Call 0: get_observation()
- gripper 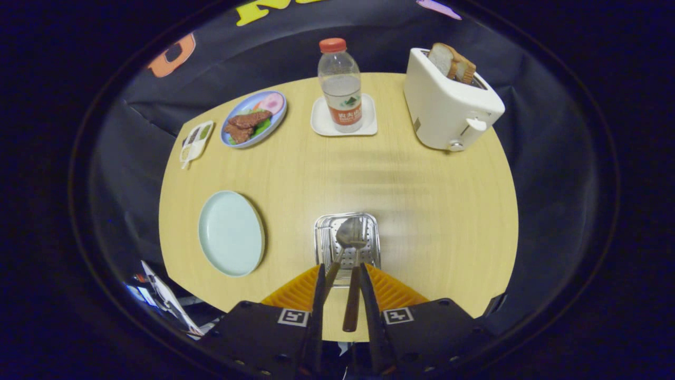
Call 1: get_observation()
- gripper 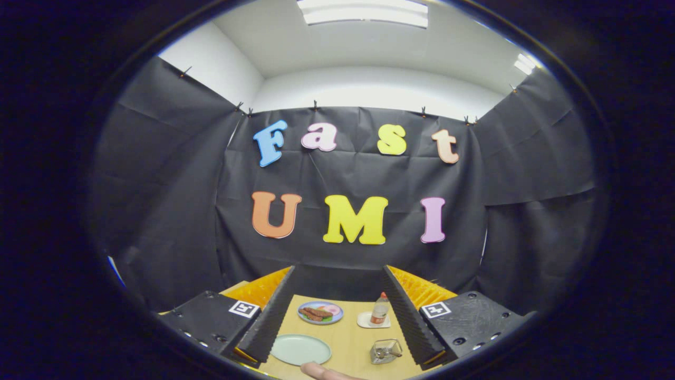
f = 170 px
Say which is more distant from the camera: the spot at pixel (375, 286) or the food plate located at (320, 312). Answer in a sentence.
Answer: Between the spot at pixel (375, 286) and the food plate located at (320, 312), the greater distance from the camera belongs to the spot at pixel (375, 286).
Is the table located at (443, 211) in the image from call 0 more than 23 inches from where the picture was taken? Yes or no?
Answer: No.
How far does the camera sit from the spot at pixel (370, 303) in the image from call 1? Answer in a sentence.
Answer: The range from the camera to the spot at pixel (370, 303) in the image from call 1 is 27.3 inches.
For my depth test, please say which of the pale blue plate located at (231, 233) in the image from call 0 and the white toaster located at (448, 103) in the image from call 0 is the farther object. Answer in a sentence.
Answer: Of the pale blue plate located at (231, 233) in the image from call 0 and the white toaster located at (448, 103) in the image from call 0, the camera is farther from the pale blue plate.
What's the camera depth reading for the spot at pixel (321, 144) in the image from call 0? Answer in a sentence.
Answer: The spot at pixel (321, 144) in the image from call 0 has a depth from the camera of 13.1 inches.
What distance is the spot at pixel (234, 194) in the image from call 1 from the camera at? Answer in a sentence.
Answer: The camera depth at the spot at pixel (234, 194) in the image from call 1 is 37.0 inches.
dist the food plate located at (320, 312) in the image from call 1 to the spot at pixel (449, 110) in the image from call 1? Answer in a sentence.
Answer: The distance separating the food plate located at (320, 312) in the image from call 1 and the spot at pixel (449, 110) in the image from call 1 is roughly 80.6 inches.
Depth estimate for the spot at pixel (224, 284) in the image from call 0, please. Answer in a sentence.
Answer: Relative to the camera, the spot at pixel (224, 284) in the image from call 0 sits at a depth of 10.8 inches.
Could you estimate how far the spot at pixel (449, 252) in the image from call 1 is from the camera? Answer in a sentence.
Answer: The spot at pixel (449, 252) in the image from call 1 lies at roughly 31.3 inches from the camera.
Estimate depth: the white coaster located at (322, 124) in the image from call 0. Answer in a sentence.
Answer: The image puts the white coaster located at (322, 124) in the image from call 0 at a depth of 13.2 inches.
